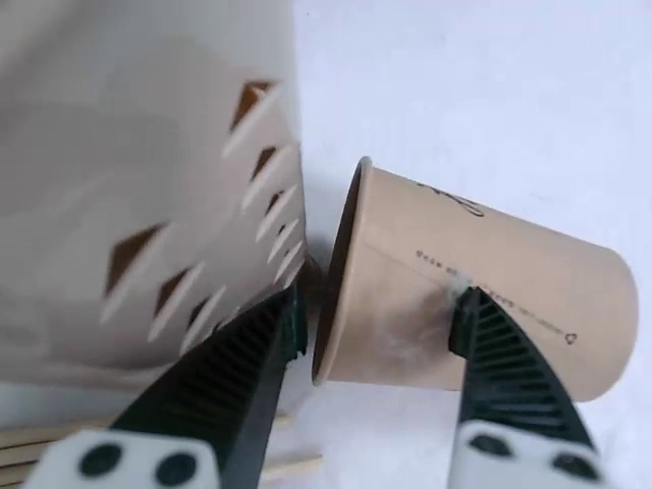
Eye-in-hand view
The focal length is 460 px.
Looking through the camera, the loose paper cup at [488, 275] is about 0.123 meters away.
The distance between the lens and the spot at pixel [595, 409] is 0.166 meters.
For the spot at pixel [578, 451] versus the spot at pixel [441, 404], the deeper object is the spot at pixel [441, 404].
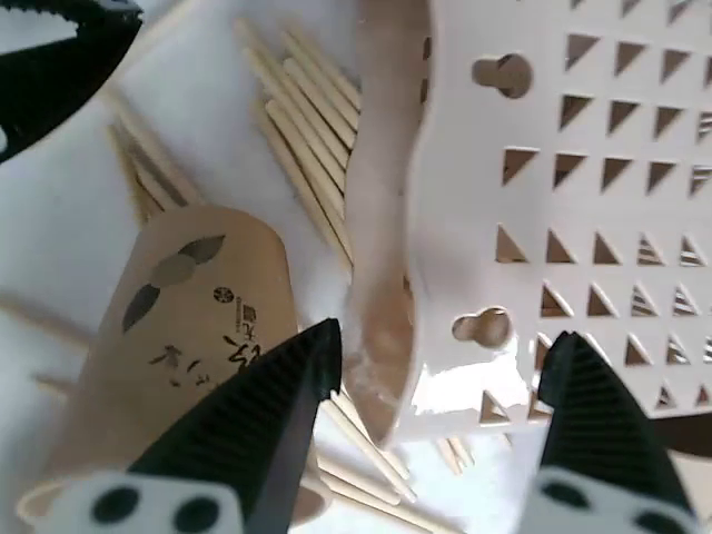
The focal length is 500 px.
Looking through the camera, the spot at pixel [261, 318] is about 0.138 meters away.
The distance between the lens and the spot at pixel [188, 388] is 0.114 meters.
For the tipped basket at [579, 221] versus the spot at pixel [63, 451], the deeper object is the tipped basket at [579, 221].
